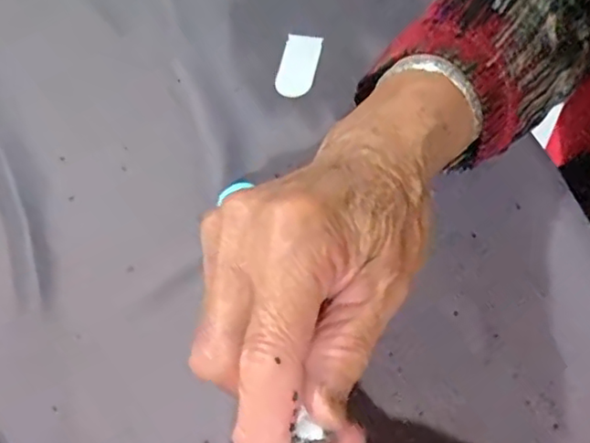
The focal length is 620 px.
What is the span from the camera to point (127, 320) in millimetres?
335

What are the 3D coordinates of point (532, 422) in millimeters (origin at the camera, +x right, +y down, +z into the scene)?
(112, 95, 276)

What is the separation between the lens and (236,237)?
0.673 ft

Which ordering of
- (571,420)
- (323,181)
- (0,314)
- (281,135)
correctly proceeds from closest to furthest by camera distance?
(323,181)
(571,420)
(0,314)
(281,135)

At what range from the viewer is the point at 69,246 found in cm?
36.3

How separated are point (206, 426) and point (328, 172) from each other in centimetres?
14.6

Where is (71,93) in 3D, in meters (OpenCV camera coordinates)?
(-0.133, -0.076, 0.414)

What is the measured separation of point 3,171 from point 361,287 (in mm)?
265

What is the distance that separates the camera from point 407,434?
0.920 feet

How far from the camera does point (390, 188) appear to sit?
221 millimetres

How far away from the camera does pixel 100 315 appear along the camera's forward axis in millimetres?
339

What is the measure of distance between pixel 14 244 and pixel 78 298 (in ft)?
0.17

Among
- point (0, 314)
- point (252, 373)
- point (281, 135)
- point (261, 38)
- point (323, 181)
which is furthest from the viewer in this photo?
point (261, 38)

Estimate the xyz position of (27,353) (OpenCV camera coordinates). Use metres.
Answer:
(-0.133, 0.068, 0.334)

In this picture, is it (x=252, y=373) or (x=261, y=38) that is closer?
(x=252, y=373)

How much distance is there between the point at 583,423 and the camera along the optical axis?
0.27m

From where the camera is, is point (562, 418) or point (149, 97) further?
point (149, 97)

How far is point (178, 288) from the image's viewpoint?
0.34 meters

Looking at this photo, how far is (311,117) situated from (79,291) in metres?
0.17

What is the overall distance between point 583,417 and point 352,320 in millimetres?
152

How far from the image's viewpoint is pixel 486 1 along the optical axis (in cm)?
32.3

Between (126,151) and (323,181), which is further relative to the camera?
(126,151)

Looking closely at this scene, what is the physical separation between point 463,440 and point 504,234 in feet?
0.37
